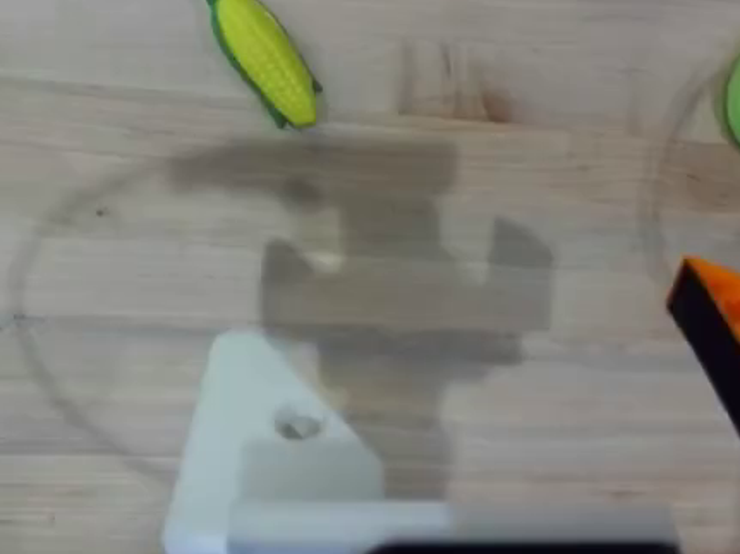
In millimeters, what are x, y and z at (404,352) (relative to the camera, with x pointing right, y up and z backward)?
(23, -50, -412)

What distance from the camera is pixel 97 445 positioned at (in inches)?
15.30

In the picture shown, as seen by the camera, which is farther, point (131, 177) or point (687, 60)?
point (687, 60)

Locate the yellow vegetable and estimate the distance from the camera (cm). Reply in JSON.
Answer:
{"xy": [261, 52], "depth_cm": 37.3}

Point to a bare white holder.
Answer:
(265, 469)

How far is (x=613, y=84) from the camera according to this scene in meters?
0.43

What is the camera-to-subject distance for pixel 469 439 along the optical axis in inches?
16.41

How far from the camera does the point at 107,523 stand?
38.9cm

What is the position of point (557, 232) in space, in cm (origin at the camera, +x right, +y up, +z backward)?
(12.7, 3.0, -42.4)

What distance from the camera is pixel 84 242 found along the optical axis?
38.7 cm

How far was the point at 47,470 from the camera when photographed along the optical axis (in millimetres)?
385

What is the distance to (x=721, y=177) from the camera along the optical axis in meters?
0.44

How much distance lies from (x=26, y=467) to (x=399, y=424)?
0.23 metres

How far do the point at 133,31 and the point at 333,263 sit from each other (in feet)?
0.62

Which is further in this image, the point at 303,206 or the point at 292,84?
the point at 303,206

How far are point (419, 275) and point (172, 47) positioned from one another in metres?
0.21

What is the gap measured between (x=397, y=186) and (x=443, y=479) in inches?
7.78

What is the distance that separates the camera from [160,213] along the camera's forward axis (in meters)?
0.39

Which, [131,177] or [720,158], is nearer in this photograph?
[131,177]
